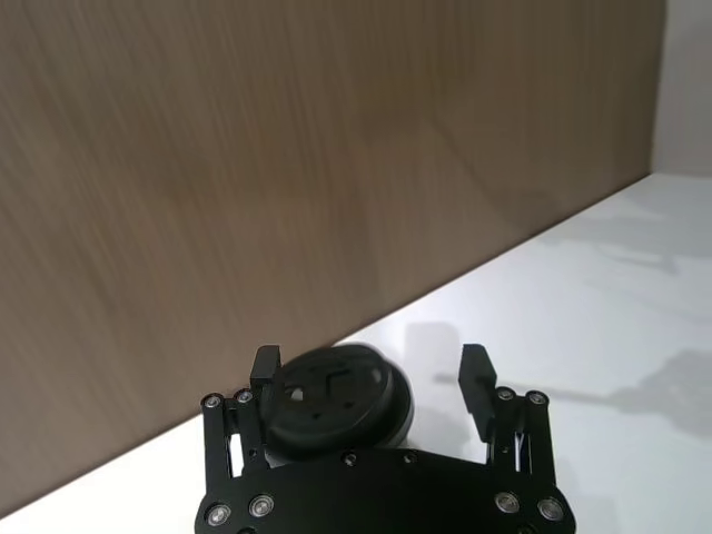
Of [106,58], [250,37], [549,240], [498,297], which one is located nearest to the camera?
[106,58]

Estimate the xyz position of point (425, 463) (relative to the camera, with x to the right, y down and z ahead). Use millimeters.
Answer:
(22, 59, 133)

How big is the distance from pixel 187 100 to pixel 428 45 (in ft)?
0.759

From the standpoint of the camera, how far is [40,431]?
1.092 feet

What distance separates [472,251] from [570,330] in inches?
6.26

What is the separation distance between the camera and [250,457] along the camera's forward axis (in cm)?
14.7

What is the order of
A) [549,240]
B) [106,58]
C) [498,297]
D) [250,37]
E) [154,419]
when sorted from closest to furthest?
1. [106,58]
2. [250,37]
3. [154,419]
4. [498,297]
5. [549,240]

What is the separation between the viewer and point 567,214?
1.992 ft

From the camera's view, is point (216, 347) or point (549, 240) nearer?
point (216, 347)

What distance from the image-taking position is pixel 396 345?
429 mm

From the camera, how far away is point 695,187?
24.63 inches

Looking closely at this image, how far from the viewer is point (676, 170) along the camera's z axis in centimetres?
67.1

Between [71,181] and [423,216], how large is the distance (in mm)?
318

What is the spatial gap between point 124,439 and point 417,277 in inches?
12.77

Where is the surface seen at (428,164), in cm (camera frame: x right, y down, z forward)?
(7.7, -10.9, 45.4)

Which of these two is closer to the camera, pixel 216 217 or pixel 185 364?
pixel 216 217

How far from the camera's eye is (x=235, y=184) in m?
0.356

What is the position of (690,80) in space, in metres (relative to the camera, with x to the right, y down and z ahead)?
(0.469, -0.264, 0.606)

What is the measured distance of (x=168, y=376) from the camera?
0.374m

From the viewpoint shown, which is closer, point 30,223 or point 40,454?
point 30,223

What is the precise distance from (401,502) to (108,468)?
0.339 meters

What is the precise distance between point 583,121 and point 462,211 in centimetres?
22.7

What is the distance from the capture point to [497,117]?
1.590 ft
